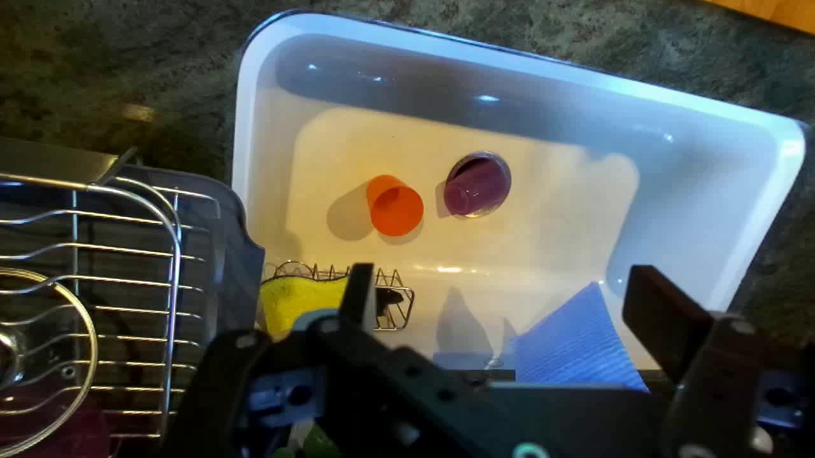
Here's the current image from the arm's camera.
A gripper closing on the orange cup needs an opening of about 8 centimetres.
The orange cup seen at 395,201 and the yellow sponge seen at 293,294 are 19 centimetres apart.
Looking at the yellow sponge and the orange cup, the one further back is the orange cup.
